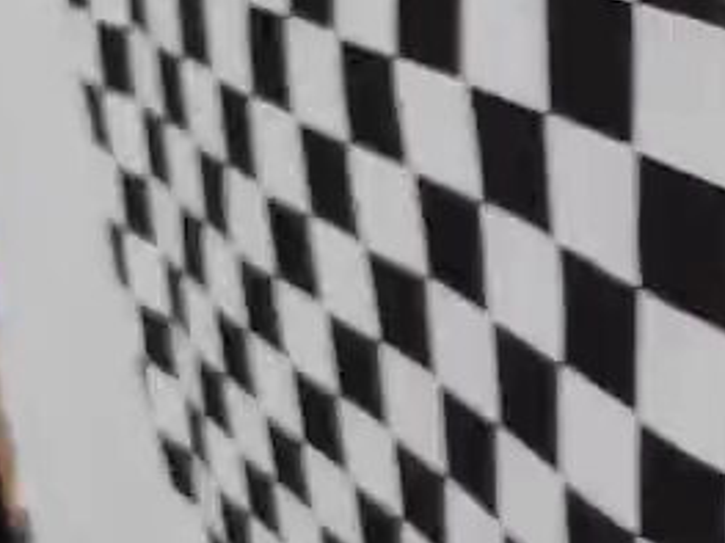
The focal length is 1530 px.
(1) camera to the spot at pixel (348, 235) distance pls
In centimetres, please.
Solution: ~28.1 centimetres
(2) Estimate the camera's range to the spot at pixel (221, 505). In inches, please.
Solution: ~15.8 inches
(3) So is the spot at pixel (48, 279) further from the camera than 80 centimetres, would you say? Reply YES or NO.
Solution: NO
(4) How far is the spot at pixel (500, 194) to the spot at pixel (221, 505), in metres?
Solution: ~0.195 metres
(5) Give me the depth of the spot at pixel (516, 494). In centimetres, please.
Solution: ~25.1 centimetres
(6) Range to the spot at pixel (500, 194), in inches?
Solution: ~9.1 inches
